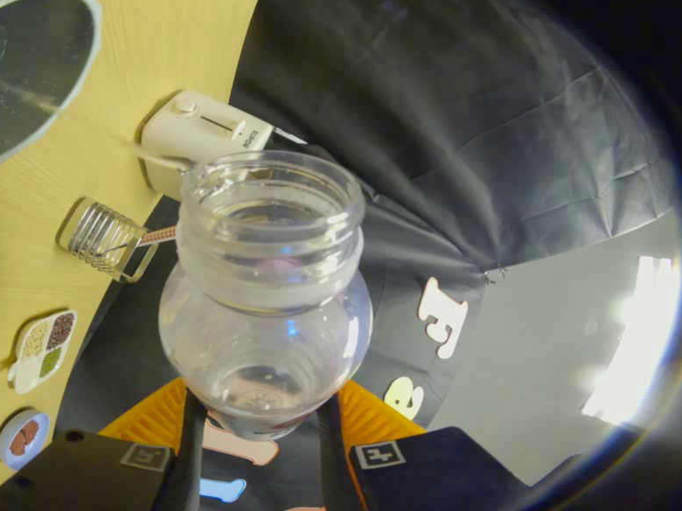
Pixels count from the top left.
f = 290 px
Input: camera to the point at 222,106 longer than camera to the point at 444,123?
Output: no
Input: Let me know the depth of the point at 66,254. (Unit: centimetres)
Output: roughly 26.1 cm
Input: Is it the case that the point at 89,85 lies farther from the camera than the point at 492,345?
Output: no
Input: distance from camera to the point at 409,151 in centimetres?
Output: roughly 95.1 cm
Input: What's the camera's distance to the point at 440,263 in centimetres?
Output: roughly 120.8 cm
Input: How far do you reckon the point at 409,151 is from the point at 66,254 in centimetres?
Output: roughly 102.6 cm
